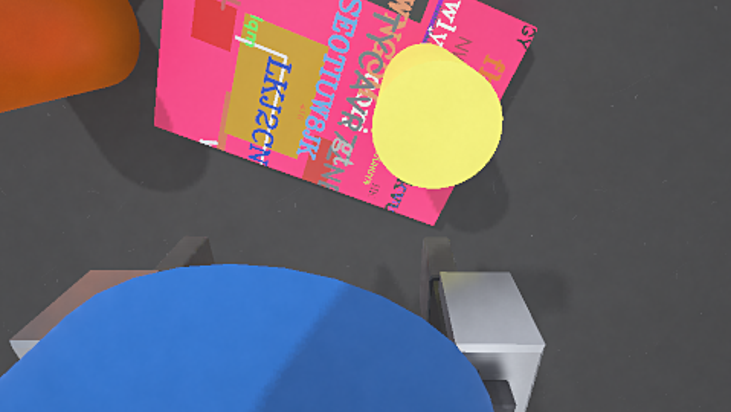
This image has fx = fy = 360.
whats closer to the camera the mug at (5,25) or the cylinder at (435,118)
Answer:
the cylinder
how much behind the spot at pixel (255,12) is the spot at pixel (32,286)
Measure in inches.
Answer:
5.4 inches
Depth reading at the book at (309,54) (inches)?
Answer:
7.7 inches
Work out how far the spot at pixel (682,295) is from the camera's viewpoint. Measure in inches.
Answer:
10.8 inches
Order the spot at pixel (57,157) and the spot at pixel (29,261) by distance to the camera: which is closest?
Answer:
the spot at pixel (57,157)
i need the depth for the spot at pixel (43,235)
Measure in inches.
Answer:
11.8 inches
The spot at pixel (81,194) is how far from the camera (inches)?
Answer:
10.9 inches
